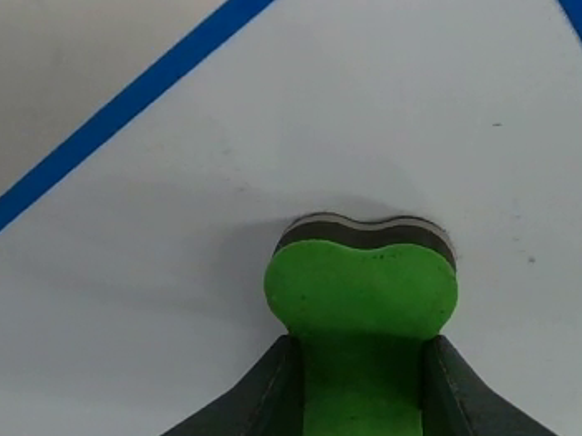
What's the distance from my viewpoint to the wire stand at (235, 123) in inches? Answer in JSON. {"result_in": null}
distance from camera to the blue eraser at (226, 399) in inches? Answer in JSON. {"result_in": null}
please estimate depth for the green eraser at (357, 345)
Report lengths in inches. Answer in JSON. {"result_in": 5.1}
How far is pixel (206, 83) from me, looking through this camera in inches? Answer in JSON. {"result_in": 5.3}
